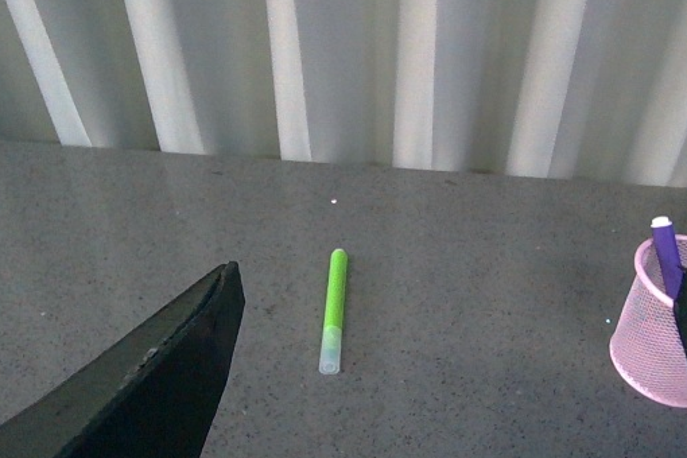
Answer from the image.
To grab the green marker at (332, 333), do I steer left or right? left
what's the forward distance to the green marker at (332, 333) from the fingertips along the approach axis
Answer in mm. 231 mm
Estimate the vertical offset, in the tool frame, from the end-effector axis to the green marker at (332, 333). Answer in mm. 257 mm down
